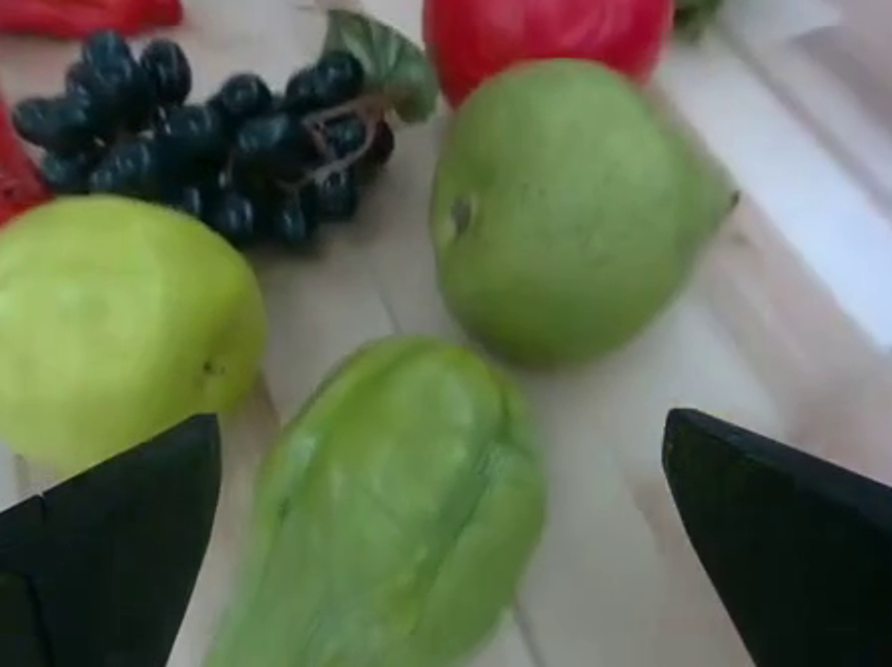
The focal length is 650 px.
To put a marker next to the yellow-green fruit @ (107, 315) on the side nearest the green pear-like fruit @ (584, 201), should it go on the left or right of the yellow-green fruit @ (107, 315) in the photo?
[A] left [B] right

B

Splitting the image down the middle and listing items per half, on which half's list, left or right, does the yellow-green fruit @ (107, 315) appear?
[A] right [B] left

B

Would the green pear-like fruit @ (584, 201) have to move leftward in the picture to reach its centre?
[A] yes [B] no

A

